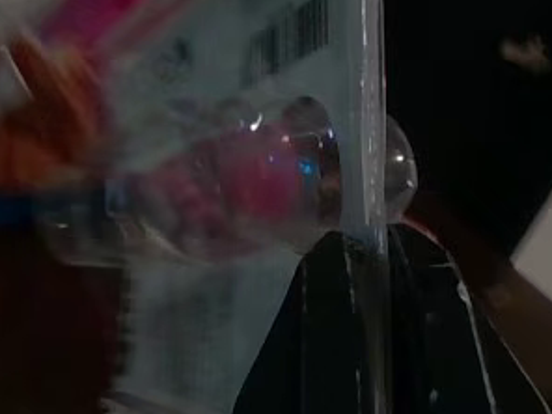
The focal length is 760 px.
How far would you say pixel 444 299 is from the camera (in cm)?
8.6

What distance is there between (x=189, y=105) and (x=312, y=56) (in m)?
0.057

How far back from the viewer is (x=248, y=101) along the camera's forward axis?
0.158 metres

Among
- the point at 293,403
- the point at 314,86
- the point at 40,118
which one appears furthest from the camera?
the point at 40,118

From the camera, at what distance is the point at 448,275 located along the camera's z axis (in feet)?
0.296

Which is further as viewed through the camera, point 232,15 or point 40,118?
point 40,118

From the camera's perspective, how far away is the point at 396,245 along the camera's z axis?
0.324 feet

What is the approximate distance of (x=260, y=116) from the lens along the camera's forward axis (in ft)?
0.502

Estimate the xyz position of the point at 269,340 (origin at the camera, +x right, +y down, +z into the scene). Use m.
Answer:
(-0.001, 0.015, 0.087)

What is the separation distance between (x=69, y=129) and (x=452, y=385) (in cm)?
37.4

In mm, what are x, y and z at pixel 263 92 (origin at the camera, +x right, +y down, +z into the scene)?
(-2, -23, 152)

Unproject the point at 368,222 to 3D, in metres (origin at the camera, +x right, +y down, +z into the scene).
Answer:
(0.013, 0.002, 0.106)

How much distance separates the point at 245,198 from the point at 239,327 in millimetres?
26

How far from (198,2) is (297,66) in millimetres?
60

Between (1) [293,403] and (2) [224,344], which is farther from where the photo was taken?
(2) [224,344]

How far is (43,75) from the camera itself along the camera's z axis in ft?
1.352

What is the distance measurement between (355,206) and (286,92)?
0.041 metres

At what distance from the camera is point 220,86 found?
171mm

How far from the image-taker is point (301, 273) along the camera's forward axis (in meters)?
0.092

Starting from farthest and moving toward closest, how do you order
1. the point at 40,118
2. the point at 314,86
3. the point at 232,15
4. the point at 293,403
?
the point at 40,118
the point at 232,15
the point at 314,86
the point at 293,403

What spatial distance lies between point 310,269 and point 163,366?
4.14 inches

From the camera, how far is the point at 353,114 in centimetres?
11.7
